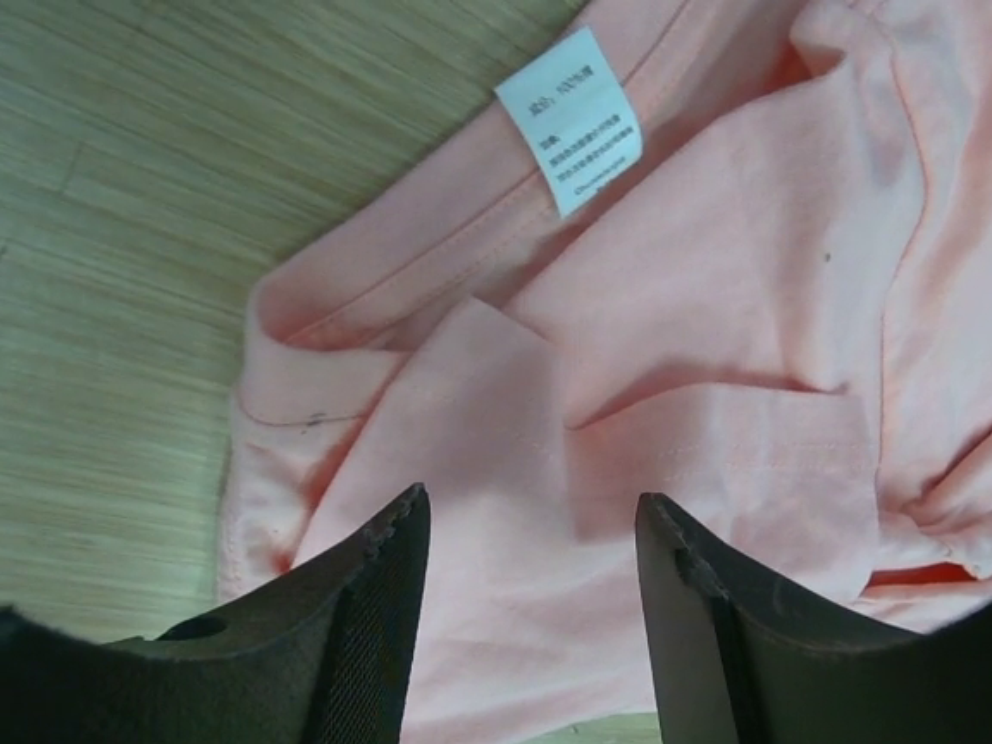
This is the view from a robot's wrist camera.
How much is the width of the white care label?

About 26 mm.

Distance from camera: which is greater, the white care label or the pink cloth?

The pink cloth.

